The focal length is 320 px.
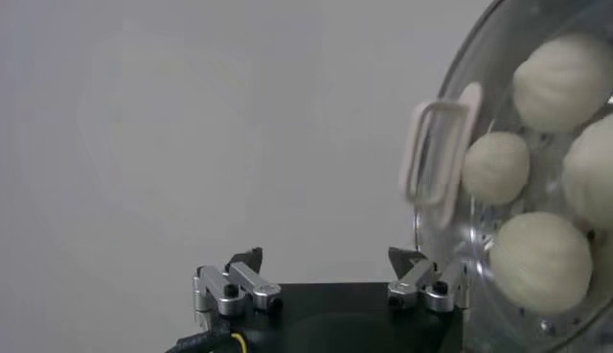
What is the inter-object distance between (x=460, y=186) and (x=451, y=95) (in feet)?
0.352

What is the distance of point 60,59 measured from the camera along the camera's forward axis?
546 mm

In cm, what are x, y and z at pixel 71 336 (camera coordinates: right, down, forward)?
(-46.0, 30.1, 60.1)

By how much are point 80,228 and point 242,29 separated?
0.469 m

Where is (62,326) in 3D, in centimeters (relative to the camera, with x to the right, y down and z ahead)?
(-47.5, 28.2, 59.9)

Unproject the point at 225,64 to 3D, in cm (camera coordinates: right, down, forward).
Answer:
(-14.8, -20.1, 55.1)

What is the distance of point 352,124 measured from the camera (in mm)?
560

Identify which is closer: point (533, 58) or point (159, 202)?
point (533, 58)

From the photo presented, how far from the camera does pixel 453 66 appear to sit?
347mm

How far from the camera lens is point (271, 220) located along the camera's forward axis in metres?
0.580

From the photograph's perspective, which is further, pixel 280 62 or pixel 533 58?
pixel 280 62

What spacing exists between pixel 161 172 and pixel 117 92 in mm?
159

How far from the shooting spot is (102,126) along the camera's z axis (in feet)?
1.836

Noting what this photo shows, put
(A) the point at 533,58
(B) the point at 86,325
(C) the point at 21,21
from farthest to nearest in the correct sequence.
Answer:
(B) the point at 86,325
(C) the point at 21,21
(A) the point at 533,58

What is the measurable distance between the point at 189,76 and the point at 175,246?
1.011ft

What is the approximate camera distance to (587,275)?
8.57 inches

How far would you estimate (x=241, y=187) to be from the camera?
0.572 metres

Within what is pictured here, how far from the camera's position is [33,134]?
1.838 ft

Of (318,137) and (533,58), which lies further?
(318,137)

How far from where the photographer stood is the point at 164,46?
1.798ft

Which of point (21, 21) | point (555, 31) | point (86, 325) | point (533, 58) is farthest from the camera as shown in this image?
point (86, 325)

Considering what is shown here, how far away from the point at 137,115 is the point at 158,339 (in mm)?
425

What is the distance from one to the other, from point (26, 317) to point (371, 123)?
0.746 metres
